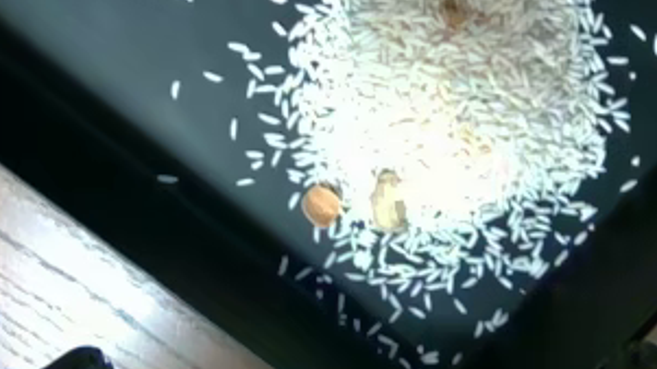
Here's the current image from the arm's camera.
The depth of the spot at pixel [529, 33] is 21.9 cm.
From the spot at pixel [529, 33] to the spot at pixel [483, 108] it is 2.8 cm.
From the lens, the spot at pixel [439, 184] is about 23.5 cm away.
